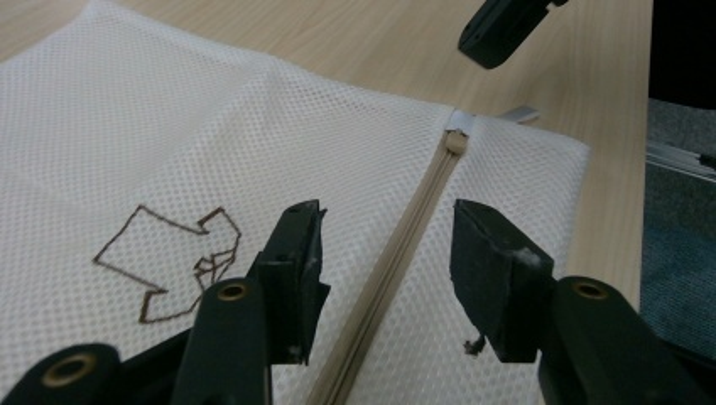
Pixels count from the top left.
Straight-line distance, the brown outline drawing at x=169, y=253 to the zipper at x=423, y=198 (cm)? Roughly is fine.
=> 13cm or so.
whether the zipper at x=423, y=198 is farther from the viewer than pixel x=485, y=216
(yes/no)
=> yes
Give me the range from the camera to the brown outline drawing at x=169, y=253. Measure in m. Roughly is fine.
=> It's about 0.18m away.
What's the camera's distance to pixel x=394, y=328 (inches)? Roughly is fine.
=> Close to 6in.
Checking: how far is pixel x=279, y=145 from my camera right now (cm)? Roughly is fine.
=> Somewhere near 22cm.
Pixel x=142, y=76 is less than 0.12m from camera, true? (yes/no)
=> no
